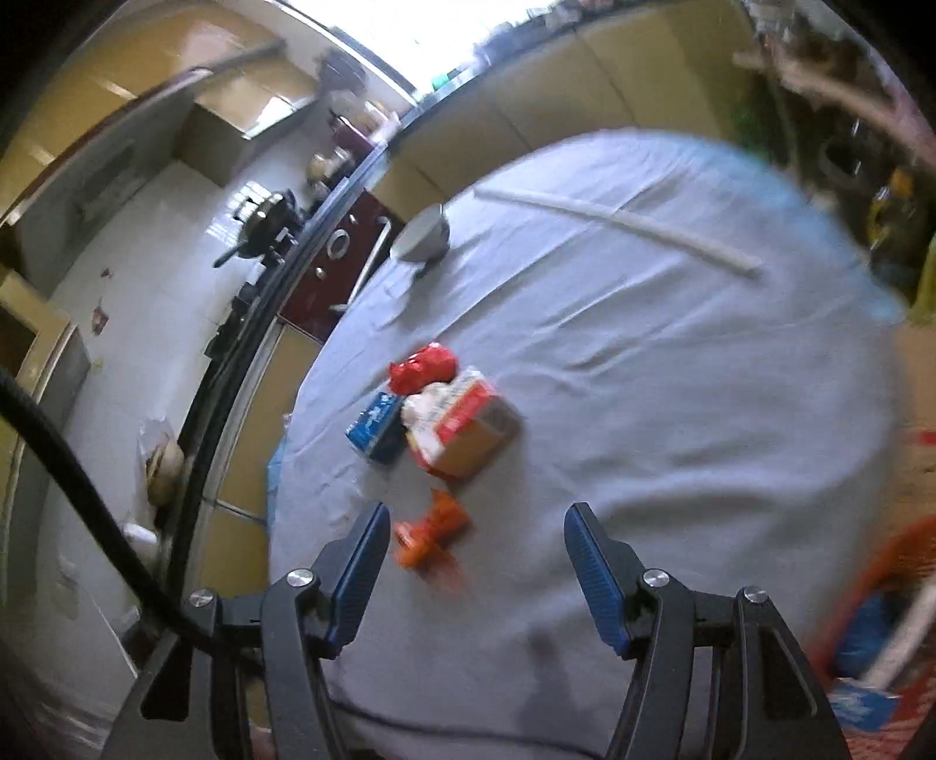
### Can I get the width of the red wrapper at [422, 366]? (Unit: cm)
Approximately 3.9 centimetres

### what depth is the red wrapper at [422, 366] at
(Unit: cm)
Approximately 35.6 centimetres

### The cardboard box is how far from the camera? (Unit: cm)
Approximately 27.4 centimetres

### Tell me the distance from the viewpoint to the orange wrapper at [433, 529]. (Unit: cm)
Approximately 27.5 centimetres

